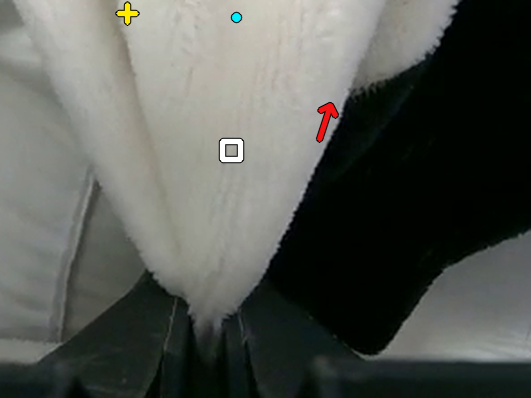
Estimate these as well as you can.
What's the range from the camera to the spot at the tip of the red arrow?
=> It's 9.4 centimetres away.
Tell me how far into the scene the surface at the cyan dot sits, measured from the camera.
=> It's 9.4 centimetres away.
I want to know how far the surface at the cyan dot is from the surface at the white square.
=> Estimated: 1.8 centimetres.
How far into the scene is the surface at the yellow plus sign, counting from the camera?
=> 9.7 centimetres.
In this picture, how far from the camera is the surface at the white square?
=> Roughly 9.6 centimetres from the viewpoint.
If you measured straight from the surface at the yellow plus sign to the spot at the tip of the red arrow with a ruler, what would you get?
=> 3.1 centimetres
